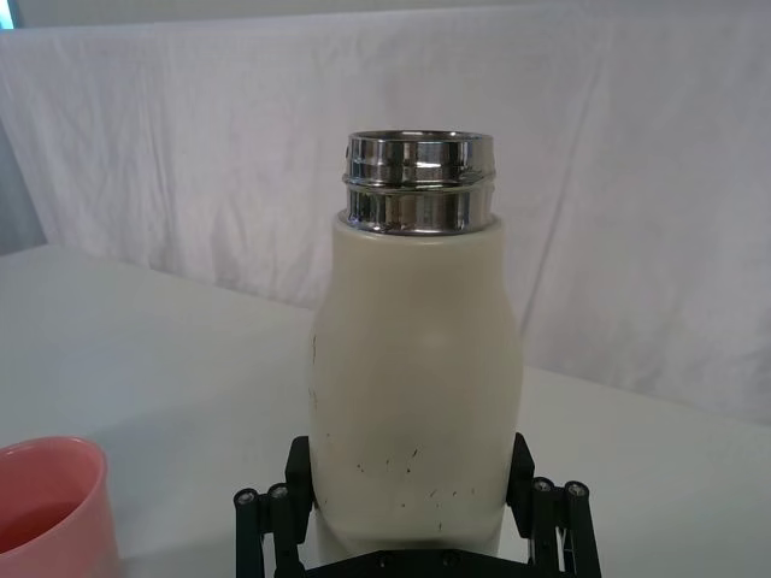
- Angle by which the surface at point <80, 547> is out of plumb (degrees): 7 degrees
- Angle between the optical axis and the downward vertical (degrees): 68 degrees
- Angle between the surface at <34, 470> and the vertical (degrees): 11 degrees
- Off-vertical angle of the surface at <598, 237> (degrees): 0 degrees
